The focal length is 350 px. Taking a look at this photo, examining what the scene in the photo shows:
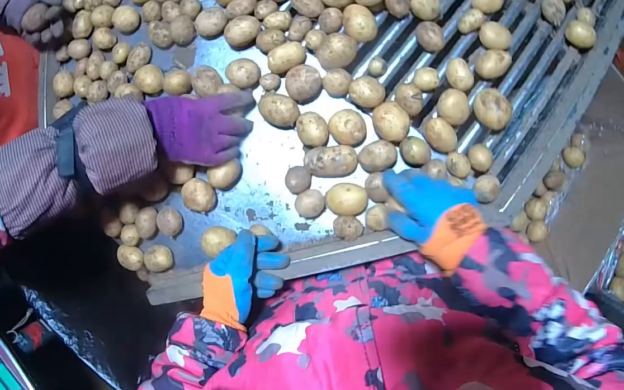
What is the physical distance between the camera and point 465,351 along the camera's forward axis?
0.19 m

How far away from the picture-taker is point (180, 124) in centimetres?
39.9

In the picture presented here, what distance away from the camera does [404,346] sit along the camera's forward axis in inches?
7.49

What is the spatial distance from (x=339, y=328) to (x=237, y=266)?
0.694ft

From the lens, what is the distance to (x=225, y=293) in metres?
0.40

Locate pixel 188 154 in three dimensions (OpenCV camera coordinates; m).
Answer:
(-0.158, -0.054, 0.421)

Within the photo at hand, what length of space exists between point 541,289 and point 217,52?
1.746ft

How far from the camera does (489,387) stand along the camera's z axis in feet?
0.52

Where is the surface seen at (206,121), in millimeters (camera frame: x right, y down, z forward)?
(-134, -94, 416)

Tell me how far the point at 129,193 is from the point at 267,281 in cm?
27.2

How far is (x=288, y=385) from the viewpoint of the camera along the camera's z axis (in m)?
0.19

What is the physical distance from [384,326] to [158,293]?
0.40 m

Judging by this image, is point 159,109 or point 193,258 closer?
point 159,109

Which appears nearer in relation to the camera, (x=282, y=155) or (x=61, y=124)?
(x=61, y=124)

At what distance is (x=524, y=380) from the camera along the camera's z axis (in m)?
0.16

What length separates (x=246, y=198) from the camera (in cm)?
51.3

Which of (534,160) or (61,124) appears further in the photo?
(534,160)

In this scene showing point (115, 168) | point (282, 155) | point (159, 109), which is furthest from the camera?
point (282, 155)

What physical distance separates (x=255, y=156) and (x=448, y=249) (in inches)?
11.86

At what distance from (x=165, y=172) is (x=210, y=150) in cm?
10.8

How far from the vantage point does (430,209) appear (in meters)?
0.39

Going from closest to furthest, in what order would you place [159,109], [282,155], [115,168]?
1. [115,168]
2. [159,109]
3. [282,155]

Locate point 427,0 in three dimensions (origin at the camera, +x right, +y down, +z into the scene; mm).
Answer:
(156, -278, 411)
